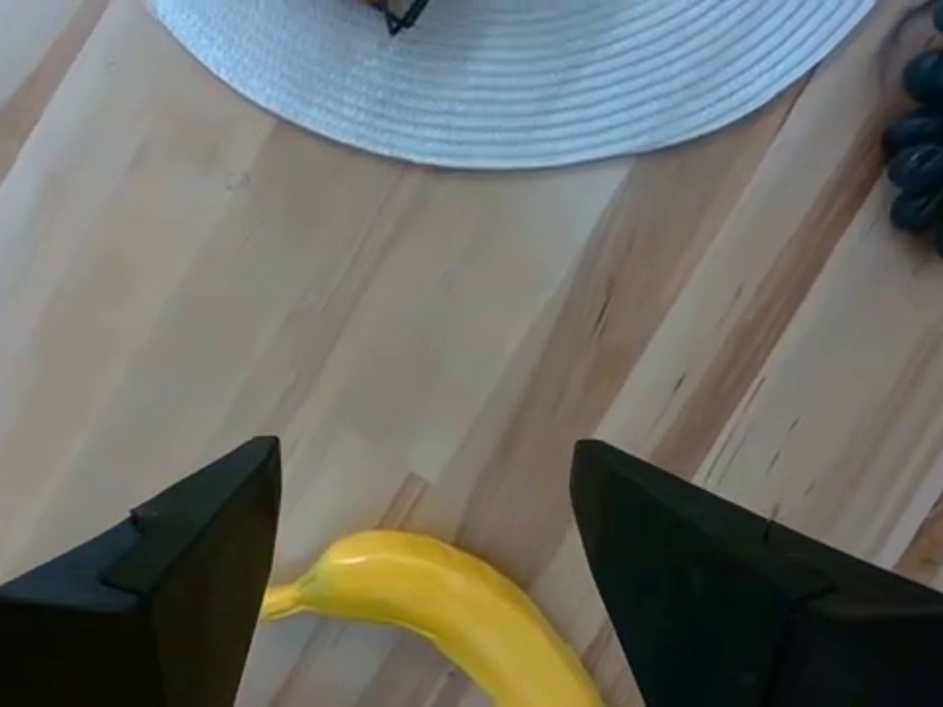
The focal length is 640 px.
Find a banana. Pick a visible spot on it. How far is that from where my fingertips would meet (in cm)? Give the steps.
Where the fingertips would meet: pixel (440, 470), depth ≈ 11.0 cm
Banana: pixel (435, 603), depth ≈ 23.3 cm
Forward = object depth - fingertip depth = 23.3 - 11.0 = 12.3 cm
Right of the fingertips ≈ 1.0 cm
Down from the fingertips ≈ 7.1 cm
Distance = √(forward² + right² + down²) = √(12.3² + 1.0² + 7.1²) = 14.2 cm
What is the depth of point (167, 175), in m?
0.26
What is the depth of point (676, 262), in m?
0.26
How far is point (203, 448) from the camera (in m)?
0.26
